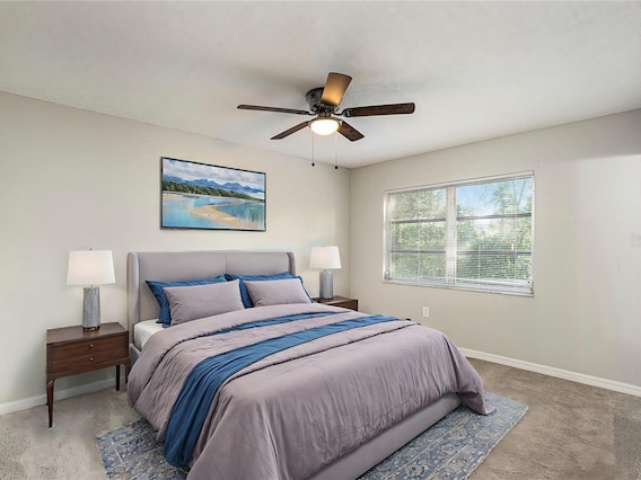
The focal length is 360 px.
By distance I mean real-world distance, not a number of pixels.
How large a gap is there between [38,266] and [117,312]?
2.48ft

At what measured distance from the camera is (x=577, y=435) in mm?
2576

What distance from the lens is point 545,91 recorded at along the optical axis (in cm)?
290

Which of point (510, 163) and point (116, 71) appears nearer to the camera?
point (116, 71)

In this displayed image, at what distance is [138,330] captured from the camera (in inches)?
126

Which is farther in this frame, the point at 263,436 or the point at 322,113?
the point at 322,113

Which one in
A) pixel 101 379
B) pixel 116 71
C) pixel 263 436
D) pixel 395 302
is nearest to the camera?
pixel 263 436

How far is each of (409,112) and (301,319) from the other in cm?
185

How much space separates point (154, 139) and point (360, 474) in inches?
134

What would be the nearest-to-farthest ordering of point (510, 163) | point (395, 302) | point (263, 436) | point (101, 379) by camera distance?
point (263, 436) → point (101, 379) → point (510, 163) → point (395, 302)

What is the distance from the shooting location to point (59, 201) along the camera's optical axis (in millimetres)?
3055

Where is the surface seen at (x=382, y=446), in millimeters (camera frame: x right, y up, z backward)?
(366, -1242, -2187)

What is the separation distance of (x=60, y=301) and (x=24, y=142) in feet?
4.43

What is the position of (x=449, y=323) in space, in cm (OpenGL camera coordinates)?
(158, -103, -451)

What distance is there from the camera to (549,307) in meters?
3.75

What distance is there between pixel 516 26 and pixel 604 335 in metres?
2.93

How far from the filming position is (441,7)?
1.86m

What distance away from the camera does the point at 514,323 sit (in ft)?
13.1

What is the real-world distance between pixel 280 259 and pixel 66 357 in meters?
2.42

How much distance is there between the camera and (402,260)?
5.13 m

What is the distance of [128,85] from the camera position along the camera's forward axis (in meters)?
2.71

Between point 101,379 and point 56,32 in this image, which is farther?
point 101,379

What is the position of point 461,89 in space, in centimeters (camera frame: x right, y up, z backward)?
(108, 116, -283)
